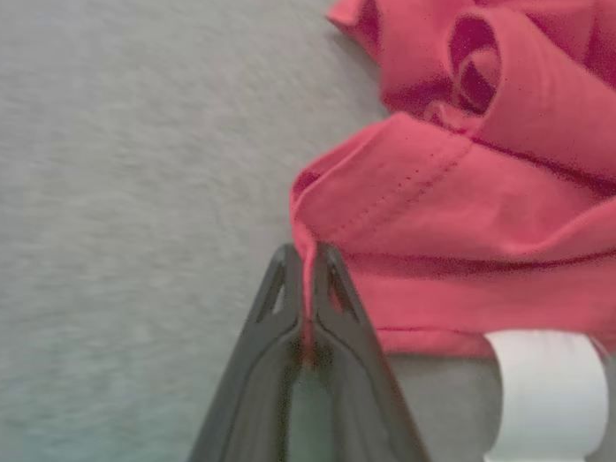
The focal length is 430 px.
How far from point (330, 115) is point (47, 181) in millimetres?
83

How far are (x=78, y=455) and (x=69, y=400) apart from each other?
11mm

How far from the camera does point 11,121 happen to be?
11.8 centimetres

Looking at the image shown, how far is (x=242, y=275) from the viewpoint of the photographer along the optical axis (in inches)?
4.09

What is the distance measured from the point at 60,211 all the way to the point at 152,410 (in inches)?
2.11

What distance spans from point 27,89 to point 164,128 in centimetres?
4.3

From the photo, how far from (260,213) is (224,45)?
0.233 ft

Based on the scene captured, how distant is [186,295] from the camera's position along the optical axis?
100 mm

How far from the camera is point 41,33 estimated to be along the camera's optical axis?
0.457 ft

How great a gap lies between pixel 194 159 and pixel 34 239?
44 mm

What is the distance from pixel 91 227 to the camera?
0.343 ft

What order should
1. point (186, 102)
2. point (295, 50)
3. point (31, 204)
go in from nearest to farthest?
point (31, 204), point (186, 102), point (295, 50)

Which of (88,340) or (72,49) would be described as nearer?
(88,340)

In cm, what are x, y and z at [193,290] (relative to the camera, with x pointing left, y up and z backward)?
(2.6, -1.4, -10.1)

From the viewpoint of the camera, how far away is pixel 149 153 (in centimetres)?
11.8

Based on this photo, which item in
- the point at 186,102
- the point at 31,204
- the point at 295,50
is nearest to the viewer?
the point at 31,204

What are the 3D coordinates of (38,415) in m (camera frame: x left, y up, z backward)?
(0.053, -0.036, -0.083)

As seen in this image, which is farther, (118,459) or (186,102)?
(186,102)

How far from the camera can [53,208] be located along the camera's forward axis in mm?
105

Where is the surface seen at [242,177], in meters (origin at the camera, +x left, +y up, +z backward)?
(0.018, 0.015, -0.119)

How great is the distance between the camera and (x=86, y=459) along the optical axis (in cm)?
8.1

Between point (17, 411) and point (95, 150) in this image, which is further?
point (95, 150)

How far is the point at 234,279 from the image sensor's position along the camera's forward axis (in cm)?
10.3
